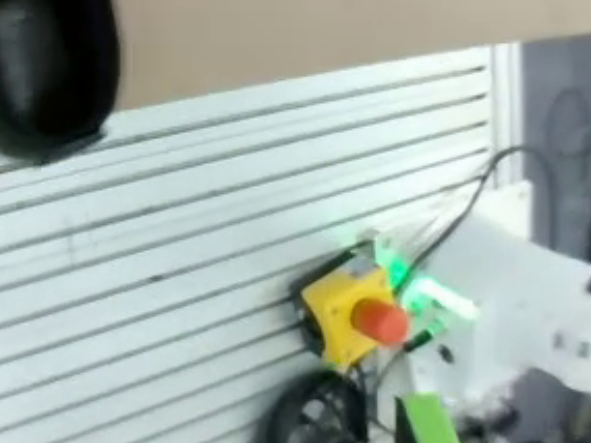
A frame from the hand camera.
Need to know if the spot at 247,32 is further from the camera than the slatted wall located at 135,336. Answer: no
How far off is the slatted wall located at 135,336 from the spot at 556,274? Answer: ~39.1 cm
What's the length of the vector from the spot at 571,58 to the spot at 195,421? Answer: I get 181.8 cm.
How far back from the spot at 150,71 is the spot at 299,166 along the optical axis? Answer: Looks like 25.1 cm.
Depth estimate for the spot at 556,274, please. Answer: The spot at 556,274 sits about 68.6 cm away.
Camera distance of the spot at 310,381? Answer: Close to 73.0 cm.
